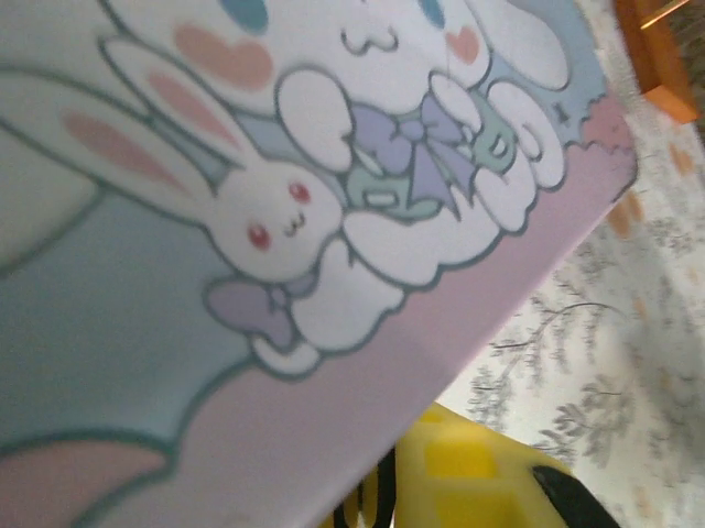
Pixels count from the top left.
Depth reading at the point at 571,276?
23 cm, roughly.
Is the point at 670,261 in excess of 15 cm from the lens?
Yes
Range to the point at 650,34?
Depth: 44 cm.
What depth does the camera see the point at 507,354 at?
The point at 507,354 sits about 18 cm away.
